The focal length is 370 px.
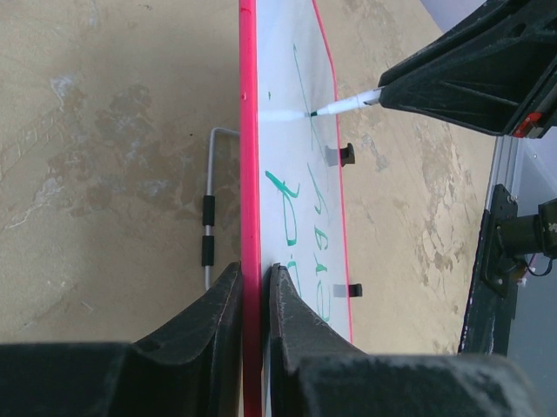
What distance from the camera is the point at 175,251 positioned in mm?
307

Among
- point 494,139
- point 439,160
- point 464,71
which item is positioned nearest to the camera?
point 464,71

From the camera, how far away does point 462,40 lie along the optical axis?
22.2 centimetres

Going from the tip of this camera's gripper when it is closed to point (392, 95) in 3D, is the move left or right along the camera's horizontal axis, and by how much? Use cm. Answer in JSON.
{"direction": "right", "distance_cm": 8.1}

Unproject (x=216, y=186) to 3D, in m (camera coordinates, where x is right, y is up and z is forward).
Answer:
(-0.057, 0.020, 0.340)

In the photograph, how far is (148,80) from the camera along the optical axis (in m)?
0.32

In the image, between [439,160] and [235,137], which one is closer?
[235,137]

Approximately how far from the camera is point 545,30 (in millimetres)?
189

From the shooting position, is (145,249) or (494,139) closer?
(145,249)

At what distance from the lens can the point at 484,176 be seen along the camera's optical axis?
66.6 centimetres

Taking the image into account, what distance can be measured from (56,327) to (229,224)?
0.15 meters

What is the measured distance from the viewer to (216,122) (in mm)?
354

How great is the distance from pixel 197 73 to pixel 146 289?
20.2 cm

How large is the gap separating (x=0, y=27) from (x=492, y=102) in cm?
33.5

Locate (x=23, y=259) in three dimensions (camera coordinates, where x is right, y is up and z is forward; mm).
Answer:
(-169, -34, 245)

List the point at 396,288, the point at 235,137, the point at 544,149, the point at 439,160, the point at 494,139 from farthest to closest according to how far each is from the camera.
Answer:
the point at 544,149 > the point at 494,139 > the point at 439,160 > the point at 396,288 > the point at 235,137

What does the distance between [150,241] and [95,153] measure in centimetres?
7.9

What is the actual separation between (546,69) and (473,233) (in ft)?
1.51

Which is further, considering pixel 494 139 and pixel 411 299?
pixel 494 139

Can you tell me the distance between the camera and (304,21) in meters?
0.27

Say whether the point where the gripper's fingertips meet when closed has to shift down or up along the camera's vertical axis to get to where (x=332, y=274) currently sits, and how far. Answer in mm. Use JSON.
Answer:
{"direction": "down", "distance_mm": 24}

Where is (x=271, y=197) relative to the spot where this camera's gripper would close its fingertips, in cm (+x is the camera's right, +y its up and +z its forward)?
(0.5, 3.0, 0.4)

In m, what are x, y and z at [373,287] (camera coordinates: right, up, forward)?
(0.112, -0.094, 0.441)

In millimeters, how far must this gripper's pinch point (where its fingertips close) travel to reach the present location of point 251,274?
22

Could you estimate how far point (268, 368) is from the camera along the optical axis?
116 mm

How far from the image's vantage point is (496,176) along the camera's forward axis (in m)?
0.69

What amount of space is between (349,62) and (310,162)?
0.31 metres
